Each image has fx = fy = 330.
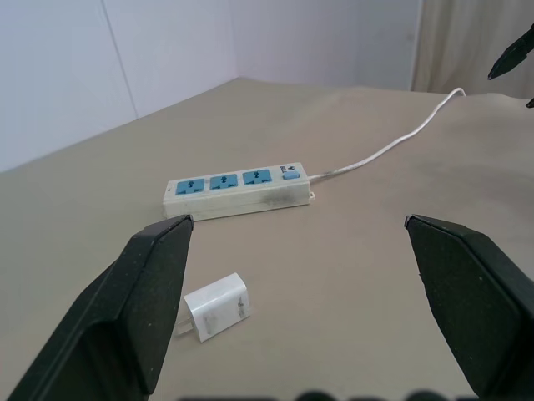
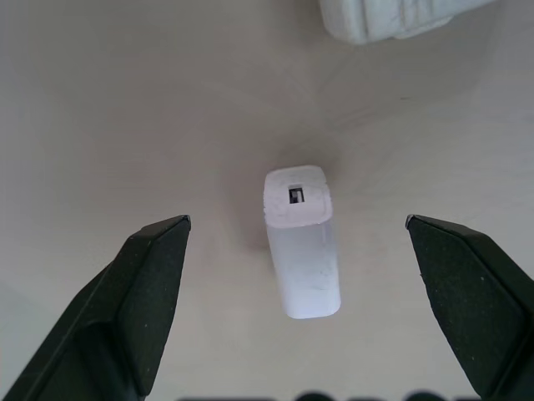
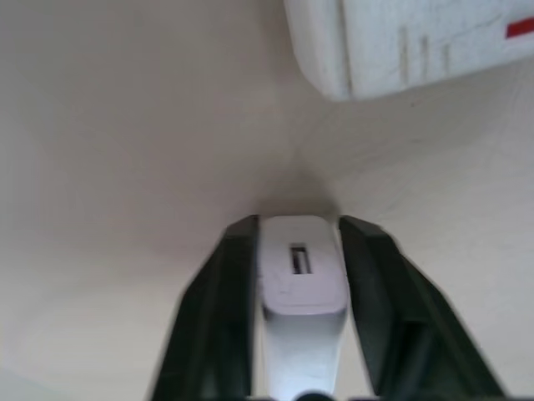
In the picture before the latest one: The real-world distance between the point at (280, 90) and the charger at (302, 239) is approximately 5.3 centimeters.
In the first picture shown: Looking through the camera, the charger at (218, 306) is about 24.7 centimeters away.
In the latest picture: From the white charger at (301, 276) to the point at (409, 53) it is 5.9 centimeters.
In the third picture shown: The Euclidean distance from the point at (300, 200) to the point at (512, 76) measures 6.7 centimeters.
